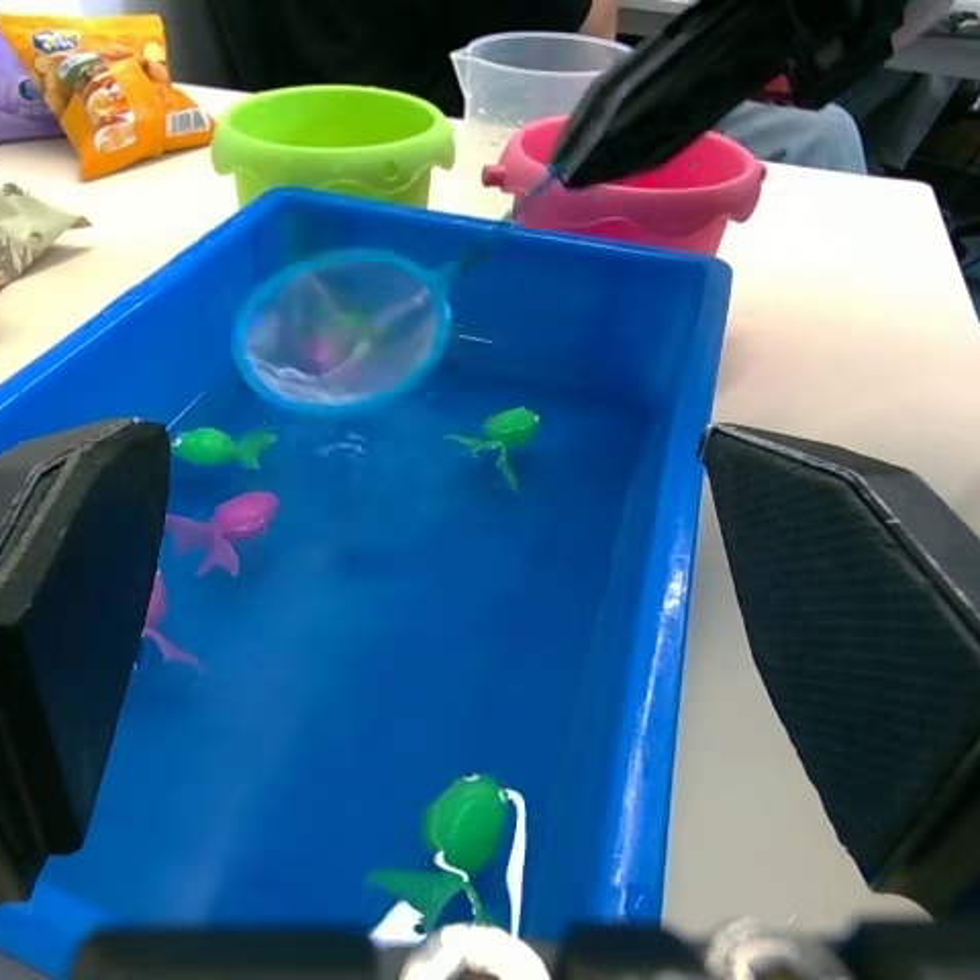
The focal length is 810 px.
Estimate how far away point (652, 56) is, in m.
0.256
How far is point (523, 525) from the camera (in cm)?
27.9
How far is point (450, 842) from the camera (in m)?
0.171
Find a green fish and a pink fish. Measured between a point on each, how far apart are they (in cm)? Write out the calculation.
Green fish: at (513, 427), depth ≈ 30.6 cm
Pink fish: at (241, 519), depth ≈ 27.2 cm
Gap across the image ≈ 10.3 cm
Depth gap = 30.6 - 27.2 = 3.4 cm
Distance = √(gap across the image² + depth gap²) = √(10.3² + 3.4²) = 10.8 cm
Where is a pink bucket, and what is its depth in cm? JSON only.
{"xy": [723, 188], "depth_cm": 30.2}
